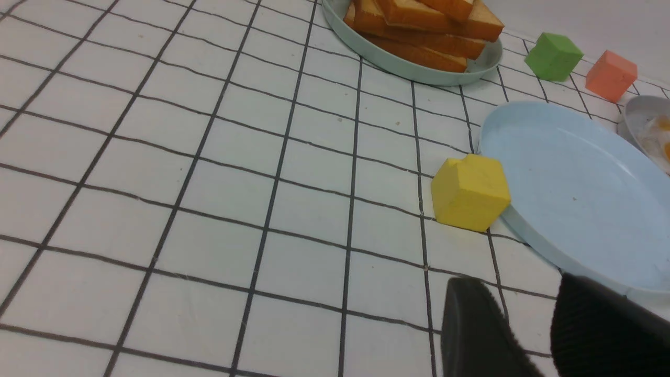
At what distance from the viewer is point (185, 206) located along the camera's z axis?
252 millimetres

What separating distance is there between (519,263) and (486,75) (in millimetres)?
227

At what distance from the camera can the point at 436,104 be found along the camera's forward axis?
39.7 centimetres

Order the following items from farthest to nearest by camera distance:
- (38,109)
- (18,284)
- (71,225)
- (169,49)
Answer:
(169,49), (38,109), (71,225), (18,284)

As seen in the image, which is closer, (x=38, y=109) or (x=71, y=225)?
(x=71, y=225)

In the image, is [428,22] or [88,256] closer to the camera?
[88,256]

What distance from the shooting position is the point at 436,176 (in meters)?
0.313

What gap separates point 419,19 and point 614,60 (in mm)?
250

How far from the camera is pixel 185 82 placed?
31.8cm

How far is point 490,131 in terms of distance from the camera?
1.251ft

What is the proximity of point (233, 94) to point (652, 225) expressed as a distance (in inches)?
13.14

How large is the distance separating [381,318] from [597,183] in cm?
24.9

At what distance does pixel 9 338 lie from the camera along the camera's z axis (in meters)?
0.185

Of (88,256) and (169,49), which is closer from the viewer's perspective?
(88,256)

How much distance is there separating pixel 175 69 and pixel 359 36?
0.502 ft

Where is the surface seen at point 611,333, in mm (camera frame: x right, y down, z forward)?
(54, 28, 94)

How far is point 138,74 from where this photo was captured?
309mm

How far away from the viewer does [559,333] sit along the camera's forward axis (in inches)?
4.42

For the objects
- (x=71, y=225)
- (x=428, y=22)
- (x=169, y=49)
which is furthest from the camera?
(x=428, y=22)

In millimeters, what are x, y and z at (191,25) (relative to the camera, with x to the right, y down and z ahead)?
(-112, -129, 363)

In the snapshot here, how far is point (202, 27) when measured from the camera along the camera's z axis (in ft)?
1.200

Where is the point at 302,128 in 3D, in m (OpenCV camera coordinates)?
(-0.024, -0.045, 0.323)

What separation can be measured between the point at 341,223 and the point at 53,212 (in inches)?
5.76
